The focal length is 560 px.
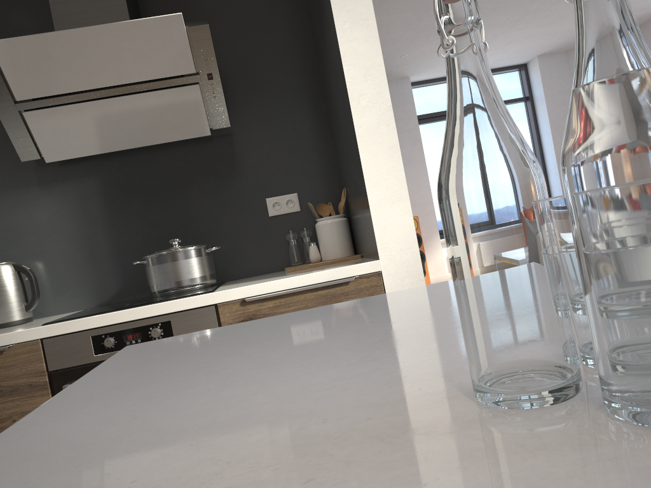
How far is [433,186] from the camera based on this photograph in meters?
8.63

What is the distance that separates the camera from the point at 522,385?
32 centimetres

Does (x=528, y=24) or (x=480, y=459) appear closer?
(x=480, y=459)

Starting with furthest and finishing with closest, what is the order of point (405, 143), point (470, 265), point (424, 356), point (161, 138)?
1. point (405, 143)
2. point (161, 138)
3. point (424, 356)
4. point (470, 265)

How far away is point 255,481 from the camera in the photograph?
30 centimetres

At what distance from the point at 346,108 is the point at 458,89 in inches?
71.4

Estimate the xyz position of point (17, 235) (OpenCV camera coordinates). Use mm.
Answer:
(-1358, -38, 2485)

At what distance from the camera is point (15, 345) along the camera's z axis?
1.91 metres

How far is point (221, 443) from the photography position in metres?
0.37

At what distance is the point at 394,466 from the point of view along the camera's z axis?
0.93 feet

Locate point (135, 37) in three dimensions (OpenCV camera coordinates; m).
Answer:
(-0.73, -0.80, 2.18)

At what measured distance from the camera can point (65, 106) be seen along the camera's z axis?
229 cm

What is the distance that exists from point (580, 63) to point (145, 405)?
44 cm

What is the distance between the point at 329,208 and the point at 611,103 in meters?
2.34

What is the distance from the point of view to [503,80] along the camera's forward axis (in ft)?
28.7

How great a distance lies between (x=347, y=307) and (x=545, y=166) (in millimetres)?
8549

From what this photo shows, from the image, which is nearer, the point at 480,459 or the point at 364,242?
the point at 480,459

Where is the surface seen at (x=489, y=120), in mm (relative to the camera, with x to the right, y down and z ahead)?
(96, -72, 330)

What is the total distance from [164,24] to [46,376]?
1361mm

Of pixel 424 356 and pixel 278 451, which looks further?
pixel 424 356

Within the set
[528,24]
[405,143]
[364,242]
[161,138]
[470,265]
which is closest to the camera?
[470,265]

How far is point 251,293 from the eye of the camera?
199 centimetres

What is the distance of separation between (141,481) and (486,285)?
231mm
